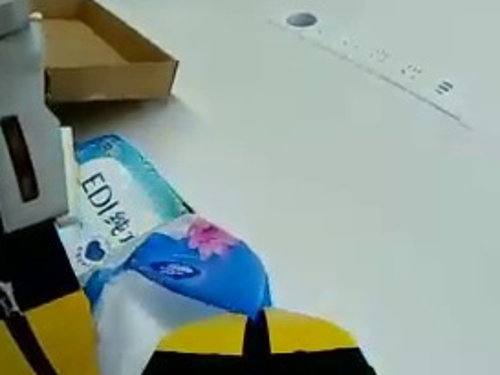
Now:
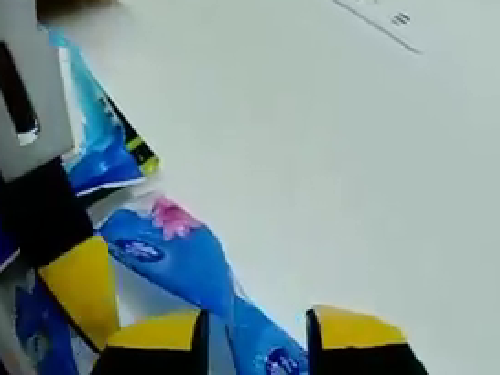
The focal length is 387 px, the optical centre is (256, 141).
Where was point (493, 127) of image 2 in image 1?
out of view
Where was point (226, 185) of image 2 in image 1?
[304, 280]
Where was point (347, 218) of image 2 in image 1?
[412, 298]
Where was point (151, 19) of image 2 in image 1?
[211, 116]
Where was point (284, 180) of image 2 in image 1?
[355, 269]
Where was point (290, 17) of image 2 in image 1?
[341, 101]
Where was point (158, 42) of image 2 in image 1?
[222, 142]
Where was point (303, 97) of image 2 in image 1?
[363, 186]
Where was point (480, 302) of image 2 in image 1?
out of view
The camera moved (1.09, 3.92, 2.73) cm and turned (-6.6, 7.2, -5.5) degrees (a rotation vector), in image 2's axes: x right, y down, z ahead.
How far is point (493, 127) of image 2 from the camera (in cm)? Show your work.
In image 1: out of view, so can't triangulate
Depth by eye ≈ 27.5 cm
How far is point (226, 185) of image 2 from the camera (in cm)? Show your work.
In image 1: (304, 280)
Lens distortion: too large to triangulate
Depth by eye ≈ 22.9 cm
